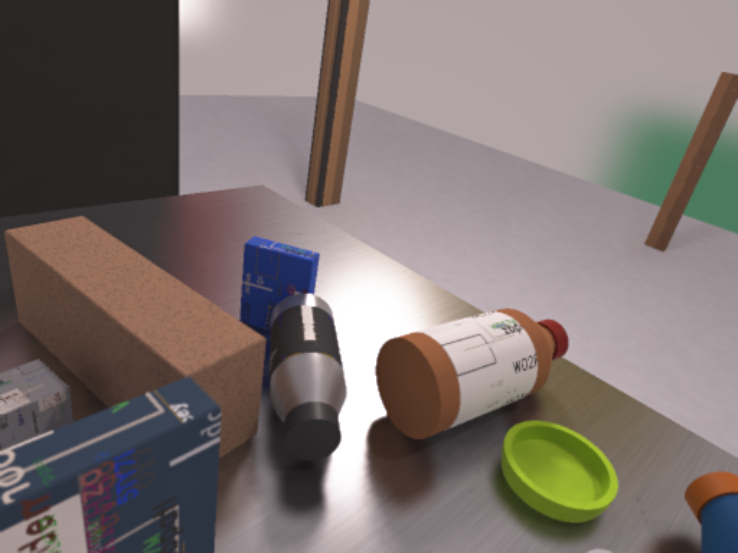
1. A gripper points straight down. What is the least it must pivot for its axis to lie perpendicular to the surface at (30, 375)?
~0°
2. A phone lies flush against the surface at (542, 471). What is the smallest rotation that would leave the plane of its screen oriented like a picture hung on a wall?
~90°
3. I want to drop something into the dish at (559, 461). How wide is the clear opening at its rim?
~0.056m
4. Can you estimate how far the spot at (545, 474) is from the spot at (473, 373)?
~0.074m
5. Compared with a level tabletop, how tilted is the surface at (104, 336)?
~90°
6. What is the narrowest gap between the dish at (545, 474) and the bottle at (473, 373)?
~0.014m
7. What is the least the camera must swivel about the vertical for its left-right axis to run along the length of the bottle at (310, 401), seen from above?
~81°
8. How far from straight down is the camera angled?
~63°
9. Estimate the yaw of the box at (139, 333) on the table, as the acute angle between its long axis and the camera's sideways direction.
~38°
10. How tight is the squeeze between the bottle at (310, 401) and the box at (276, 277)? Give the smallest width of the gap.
~0.007m
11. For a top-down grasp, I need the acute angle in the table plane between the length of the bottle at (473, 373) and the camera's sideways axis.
~34°
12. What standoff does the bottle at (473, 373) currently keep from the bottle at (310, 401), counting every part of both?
~0.021m
